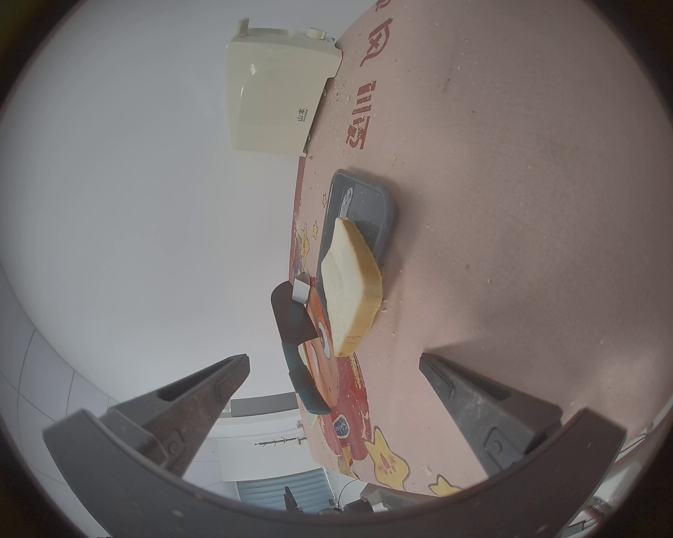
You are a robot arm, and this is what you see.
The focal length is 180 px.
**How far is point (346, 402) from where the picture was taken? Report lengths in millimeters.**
Looks like 189 mm.

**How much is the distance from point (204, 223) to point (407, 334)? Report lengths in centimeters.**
Best guess: 56.9 cm.

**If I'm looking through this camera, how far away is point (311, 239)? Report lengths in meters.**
Maybe 0.295 m.

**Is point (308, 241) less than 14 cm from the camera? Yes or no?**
no

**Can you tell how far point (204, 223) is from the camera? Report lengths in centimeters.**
Depth: 44.3 cm.

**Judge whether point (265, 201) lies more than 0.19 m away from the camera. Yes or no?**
yes

